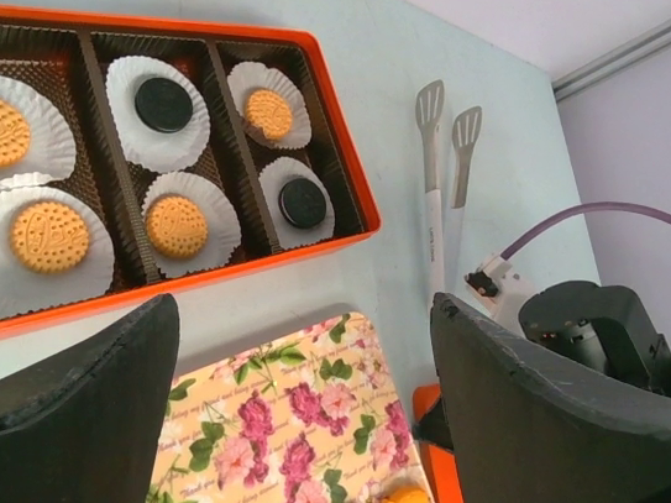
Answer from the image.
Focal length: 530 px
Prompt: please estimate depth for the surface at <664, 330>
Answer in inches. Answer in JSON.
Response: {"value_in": 31.9}

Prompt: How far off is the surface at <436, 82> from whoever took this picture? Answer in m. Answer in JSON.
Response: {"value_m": 0.673}

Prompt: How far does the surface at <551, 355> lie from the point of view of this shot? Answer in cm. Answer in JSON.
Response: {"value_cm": 10.2}

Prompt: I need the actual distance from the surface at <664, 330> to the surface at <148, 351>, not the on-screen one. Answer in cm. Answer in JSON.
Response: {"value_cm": 87.6}

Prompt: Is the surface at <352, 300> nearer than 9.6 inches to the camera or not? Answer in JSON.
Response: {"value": false}

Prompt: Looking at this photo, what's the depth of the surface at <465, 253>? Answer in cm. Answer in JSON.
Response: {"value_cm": 63.8}

